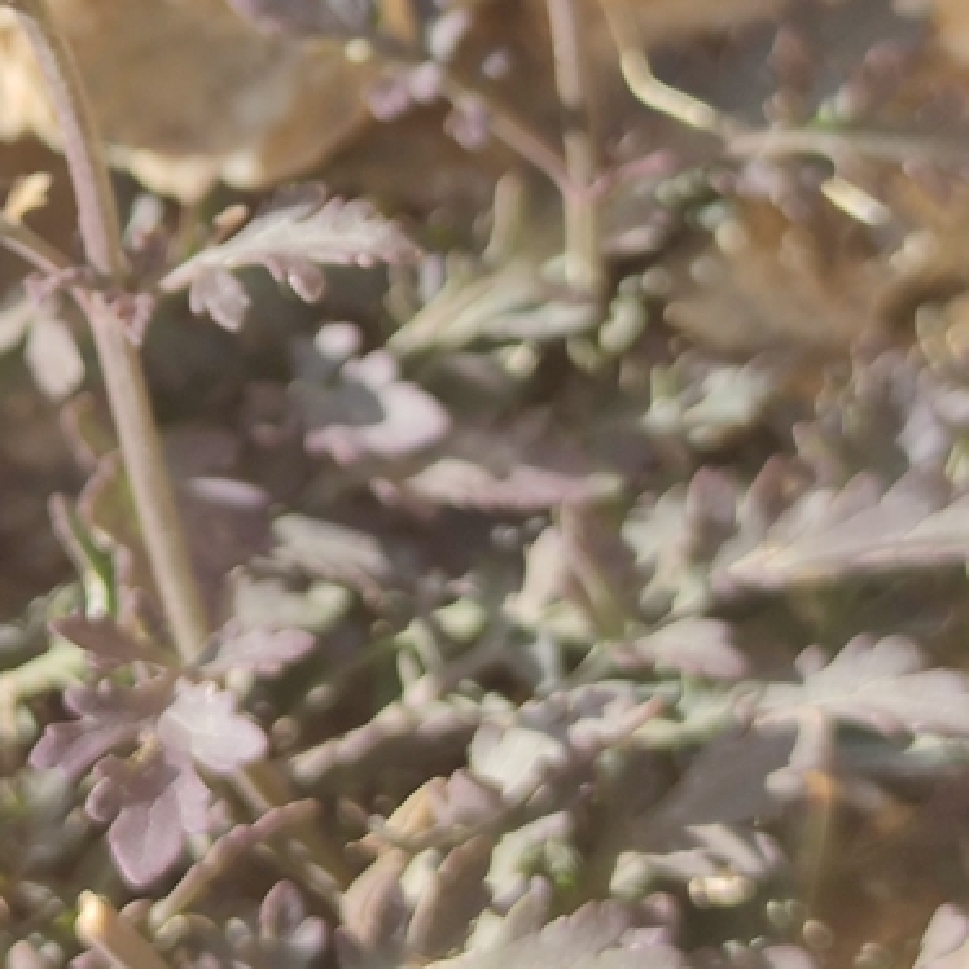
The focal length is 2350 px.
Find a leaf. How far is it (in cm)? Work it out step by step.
Location: (288, 252)
Endpoints: (161, 288), (389, 221)
Size in the image = sqrt((389 - 161)**2 + (288 - 221)**2) = 238 px
True size ~ 1.2 cm
Depth = focal length * true size / size in the image = 2350 * 1.2 / 238 = 11.8 cm
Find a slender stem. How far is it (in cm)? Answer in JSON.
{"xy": [571, 107], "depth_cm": 14.8}
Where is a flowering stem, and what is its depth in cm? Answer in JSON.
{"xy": [110, 325], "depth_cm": 12.3}
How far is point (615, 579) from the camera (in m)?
0.139
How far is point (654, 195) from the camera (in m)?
0.154
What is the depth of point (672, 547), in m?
0.142
